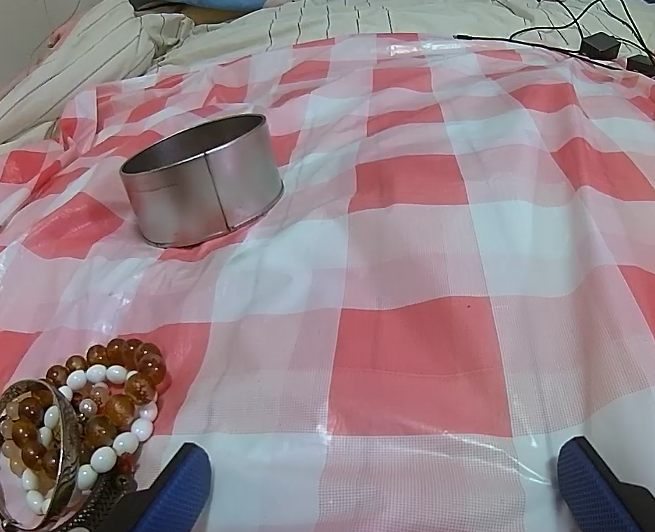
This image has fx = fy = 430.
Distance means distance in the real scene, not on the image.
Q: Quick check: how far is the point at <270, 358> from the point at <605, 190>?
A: 17.2cm
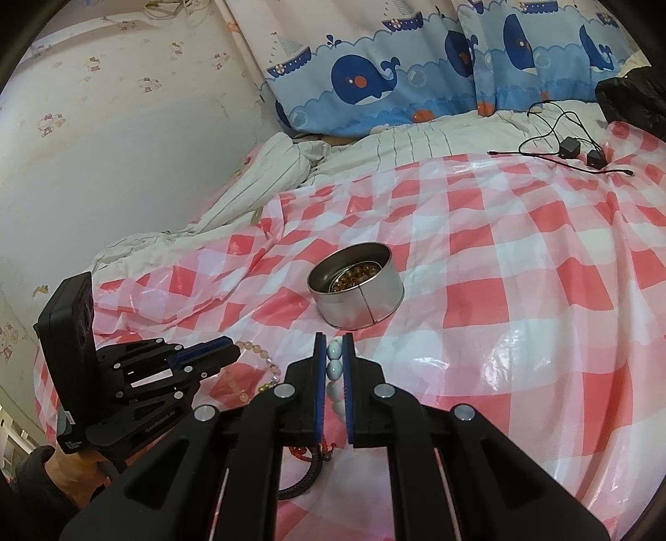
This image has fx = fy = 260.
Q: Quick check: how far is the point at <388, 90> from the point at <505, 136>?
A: 52.7cm
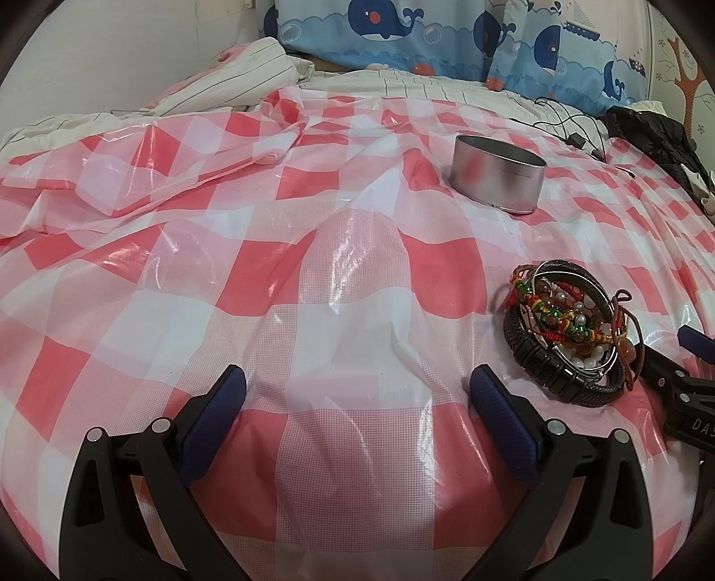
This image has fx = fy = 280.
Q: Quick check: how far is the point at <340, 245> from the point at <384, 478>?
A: 11.8cm
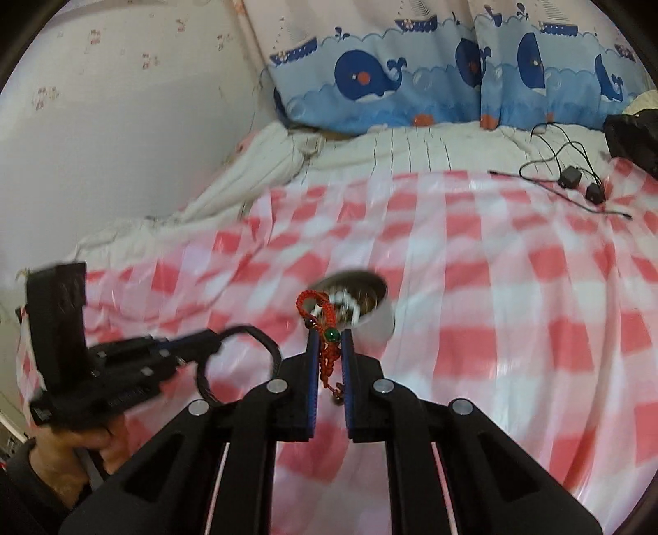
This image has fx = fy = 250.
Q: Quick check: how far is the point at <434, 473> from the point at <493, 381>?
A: 16.3cm
